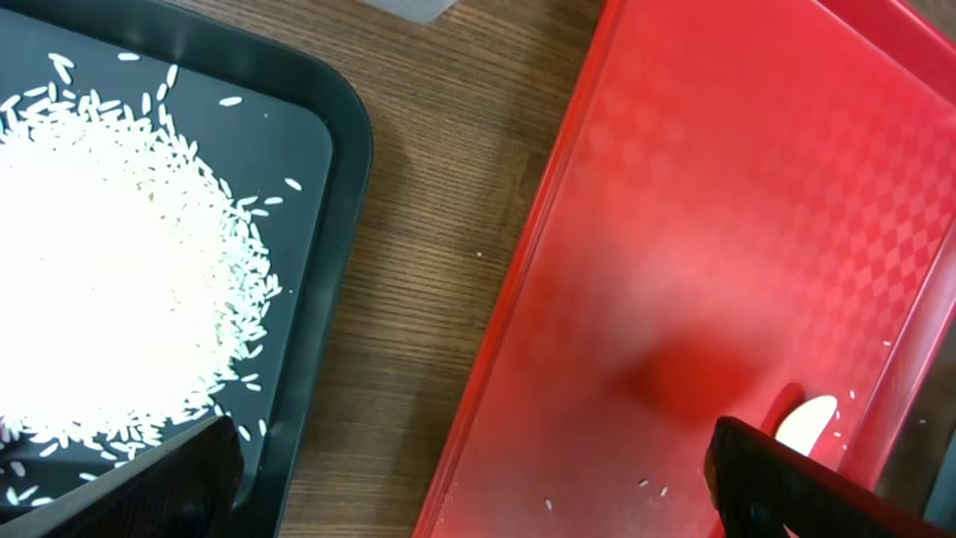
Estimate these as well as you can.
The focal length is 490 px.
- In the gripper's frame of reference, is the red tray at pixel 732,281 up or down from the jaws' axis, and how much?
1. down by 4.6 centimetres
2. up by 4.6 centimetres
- 1
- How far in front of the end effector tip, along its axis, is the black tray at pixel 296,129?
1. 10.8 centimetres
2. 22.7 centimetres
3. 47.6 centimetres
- 1
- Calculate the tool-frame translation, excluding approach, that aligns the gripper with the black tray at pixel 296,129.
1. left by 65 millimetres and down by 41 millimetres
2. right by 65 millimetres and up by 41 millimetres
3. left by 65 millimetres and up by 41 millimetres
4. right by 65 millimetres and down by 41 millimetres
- 3
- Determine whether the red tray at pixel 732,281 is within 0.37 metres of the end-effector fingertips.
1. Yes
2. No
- 1
